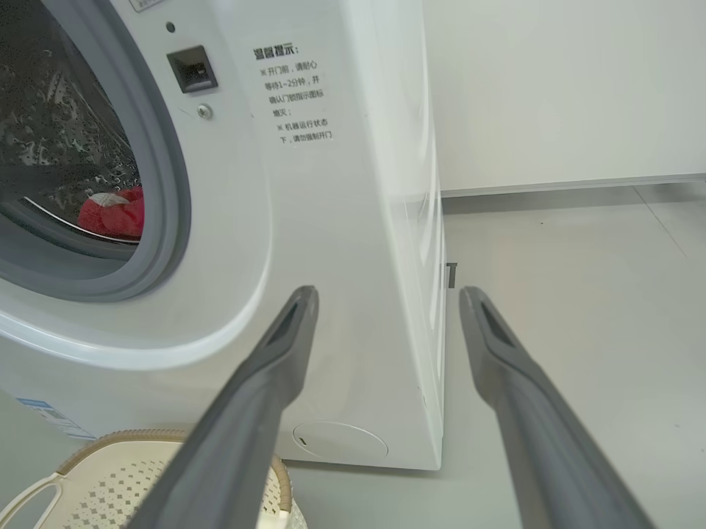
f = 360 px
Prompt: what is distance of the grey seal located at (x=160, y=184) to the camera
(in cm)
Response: 24.9 cm

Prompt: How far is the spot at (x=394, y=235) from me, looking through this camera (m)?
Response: 0.229 m

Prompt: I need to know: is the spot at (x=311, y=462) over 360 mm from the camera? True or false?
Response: true

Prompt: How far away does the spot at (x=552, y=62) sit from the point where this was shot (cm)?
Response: 63.3 cm

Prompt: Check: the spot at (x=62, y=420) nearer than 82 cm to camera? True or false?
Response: true

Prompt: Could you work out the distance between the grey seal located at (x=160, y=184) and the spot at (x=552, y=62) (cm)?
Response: 68.1 cm

